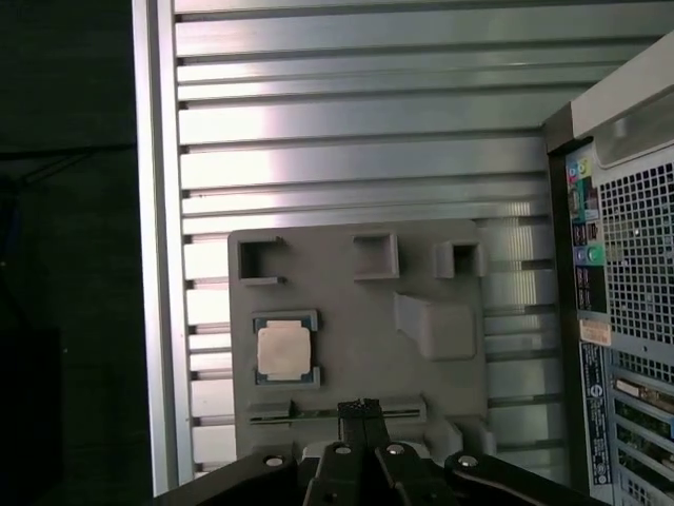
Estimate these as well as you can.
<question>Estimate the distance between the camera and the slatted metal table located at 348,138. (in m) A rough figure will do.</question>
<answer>0.37</answer>
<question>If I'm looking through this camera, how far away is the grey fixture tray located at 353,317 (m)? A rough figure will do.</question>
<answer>0.36</answer>
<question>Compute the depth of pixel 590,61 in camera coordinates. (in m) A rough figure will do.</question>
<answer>0.38</answer>
